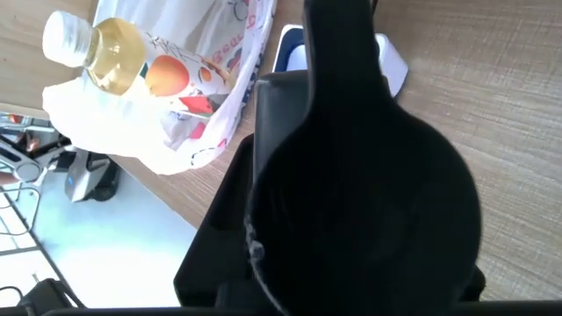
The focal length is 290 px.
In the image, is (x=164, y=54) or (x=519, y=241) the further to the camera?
(x=164, y=54)

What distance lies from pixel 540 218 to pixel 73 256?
94.78 inches

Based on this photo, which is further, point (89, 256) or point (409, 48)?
point (89, 256)

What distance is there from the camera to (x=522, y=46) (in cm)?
20.7

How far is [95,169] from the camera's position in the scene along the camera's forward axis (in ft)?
5.388

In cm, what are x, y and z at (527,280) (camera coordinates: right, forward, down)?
(16.4, 18.8, 8.2)

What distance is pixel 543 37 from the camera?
201 mm

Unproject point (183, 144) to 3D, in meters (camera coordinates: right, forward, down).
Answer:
(-0.102, 0.300, -0.013)

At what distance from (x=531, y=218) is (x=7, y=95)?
801 mm

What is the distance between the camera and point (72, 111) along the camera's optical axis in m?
0.278

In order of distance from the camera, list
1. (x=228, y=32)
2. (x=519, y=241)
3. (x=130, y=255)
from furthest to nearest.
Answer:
(x=130, y=255) > (x=228, y=32) > (x=519, y=241)

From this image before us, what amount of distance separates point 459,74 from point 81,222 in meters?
2.326

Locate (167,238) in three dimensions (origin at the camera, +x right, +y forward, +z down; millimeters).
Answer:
(-572, 1437, 413)

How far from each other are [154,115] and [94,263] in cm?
190.3

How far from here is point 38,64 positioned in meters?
0.563

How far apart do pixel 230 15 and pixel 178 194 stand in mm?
246

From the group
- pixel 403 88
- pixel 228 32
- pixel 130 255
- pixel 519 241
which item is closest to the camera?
pixel 519 241

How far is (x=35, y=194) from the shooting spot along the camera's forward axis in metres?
2.456

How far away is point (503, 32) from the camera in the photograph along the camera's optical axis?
21.4 centimetres

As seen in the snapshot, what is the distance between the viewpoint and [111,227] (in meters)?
1.723

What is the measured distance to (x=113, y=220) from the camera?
1720 millimetres

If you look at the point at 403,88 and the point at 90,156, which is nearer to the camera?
the point at 403,88

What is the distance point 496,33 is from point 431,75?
0.051m
